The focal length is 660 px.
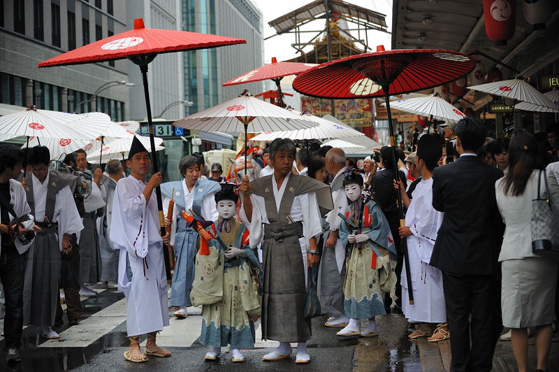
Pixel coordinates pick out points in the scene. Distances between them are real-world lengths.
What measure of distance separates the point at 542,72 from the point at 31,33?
30882mm

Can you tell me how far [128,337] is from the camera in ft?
21.3

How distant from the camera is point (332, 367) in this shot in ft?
18.6

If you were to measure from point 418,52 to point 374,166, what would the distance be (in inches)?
141

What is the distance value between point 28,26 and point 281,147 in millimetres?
33293

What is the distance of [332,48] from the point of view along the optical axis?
2711 cm

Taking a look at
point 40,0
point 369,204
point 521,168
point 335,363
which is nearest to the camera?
point 521,168

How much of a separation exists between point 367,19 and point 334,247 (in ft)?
64.4

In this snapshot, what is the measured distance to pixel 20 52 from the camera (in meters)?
33.8

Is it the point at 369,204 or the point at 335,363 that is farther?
the point at 369,204

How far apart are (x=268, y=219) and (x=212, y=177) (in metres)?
4.91

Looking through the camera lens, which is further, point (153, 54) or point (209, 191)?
point (209, 191)

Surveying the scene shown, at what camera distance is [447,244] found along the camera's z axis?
4.87 m

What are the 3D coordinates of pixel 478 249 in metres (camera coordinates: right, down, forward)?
(1.43, 0.45, 4.71)

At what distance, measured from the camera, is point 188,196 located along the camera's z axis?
7.86 m

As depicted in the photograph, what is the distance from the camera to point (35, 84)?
35.7 metres

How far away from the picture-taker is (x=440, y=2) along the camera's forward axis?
10.9 meters

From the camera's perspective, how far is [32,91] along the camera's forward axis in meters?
35.1

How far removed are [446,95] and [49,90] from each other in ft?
92.1

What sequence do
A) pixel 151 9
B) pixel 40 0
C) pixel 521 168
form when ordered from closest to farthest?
pixel 521 168 < pixel 40 0 < pixel 151 9

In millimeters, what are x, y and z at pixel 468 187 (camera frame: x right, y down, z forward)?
(1368, 8, 4750)

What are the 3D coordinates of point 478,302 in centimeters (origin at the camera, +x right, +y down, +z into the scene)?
(144, 84, 475)

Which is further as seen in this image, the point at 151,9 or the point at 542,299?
the point at 151,9
